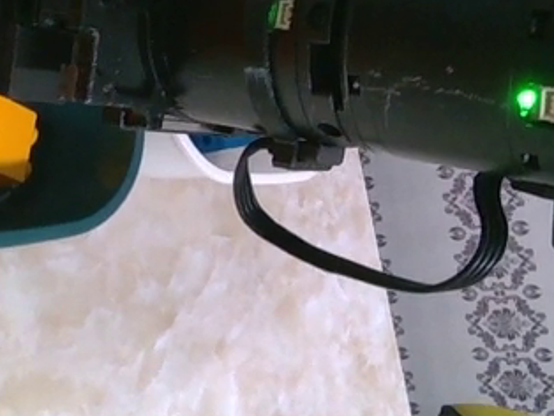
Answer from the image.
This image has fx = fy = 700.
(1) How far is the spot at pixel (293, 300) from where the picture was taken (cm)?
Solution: Somewhere near 50.9 cm.
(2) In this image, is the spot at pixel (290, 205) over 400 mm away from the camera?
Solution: Yes
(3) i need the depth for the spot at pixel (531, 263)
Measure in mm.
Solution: Estimated at 661 mm.
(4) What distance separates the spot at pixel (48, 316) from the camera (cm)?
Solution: It's 31.8 cm away.
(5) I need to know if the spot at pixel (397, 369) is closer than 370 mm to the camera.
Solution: No
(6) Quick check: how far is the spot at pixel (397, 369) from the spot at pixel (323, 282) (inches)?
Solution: Straight line: 5.8 in.
